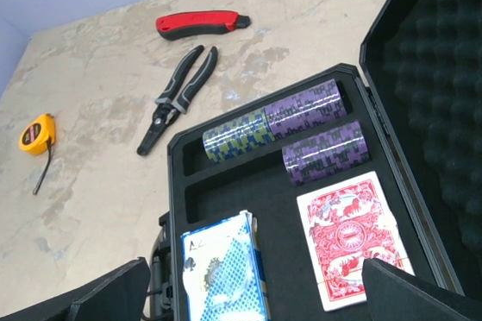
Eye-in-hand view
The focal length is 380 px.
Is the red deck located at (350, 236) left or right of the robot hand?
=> right
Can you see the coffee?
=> Nope
